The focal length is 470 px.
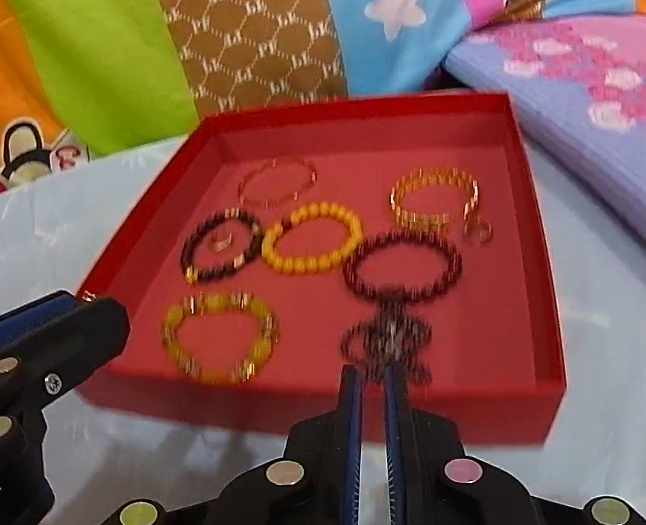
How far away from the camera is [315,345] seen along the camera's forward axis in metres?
0.239

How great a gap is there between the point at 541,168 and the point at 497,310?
0.135 metres

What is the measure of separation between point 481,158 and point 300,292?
16.7 cm

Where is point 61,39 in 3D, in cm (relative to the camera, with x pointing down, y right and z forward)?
(-20.2, -24.7, 35.2)

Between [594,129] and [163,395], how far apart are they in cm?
29.6

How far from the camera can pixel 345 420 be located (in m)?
0.093

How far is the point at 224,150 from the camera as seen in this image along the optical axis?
0.385 metres

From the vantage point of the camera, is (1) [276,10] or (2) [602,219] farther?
(1) [276,10]

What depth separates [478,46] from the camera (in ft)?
1.297

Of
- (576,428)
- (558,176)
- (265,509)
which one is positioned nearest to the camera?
(265,509)

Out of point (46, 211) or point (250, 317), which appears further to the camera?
point (46, 211)

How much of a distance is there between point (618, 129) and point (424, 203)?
143mm

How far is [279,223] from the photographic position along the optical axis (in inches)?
12.28

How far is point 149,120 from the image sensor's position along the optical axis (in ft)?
1.363

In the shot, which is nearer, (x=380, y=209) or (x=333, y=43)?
(x=380, y=209)

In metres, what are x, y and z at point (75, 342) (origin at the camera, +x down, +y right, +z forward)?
(0.020, -0.065, 0.110)

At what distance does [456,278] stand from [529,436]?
0.339 ft

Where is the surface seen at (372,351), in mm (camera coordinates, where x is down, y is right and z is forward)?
(43, 24, 225)

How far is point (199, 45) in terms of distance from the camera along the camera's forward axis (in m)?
0.377

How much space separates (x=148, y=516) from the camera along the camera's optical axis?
0.218 feet

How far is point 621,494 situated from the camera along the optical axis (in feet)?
0.474

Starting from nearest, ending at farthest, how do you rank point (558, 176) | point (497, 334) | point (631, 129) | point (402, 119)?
point (497, 334) < point (631, 129) < point (558, 176) < point (402, 119)

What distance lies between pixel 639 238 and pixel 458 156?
14.5 cm
